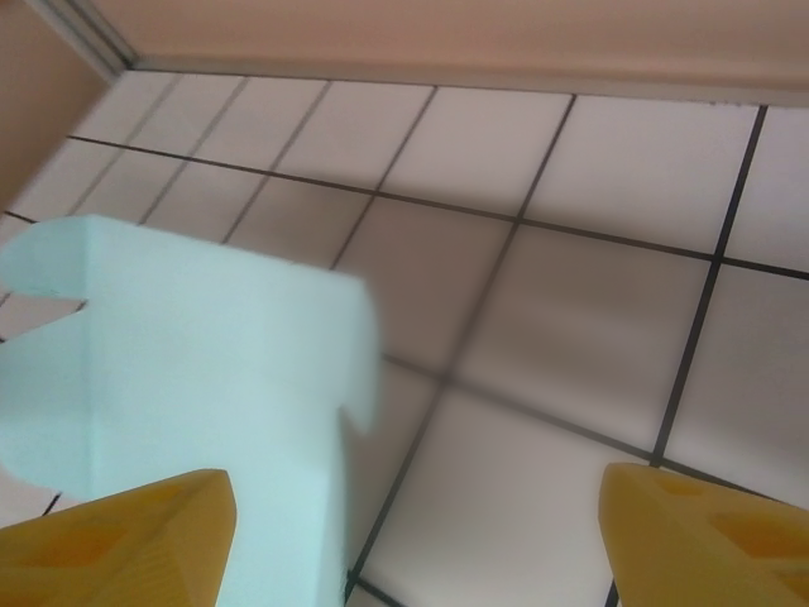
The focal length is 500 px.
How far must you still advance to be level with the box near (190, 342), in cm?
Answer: 9.6 centimeters
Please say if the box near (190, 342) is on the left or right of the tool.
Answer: left
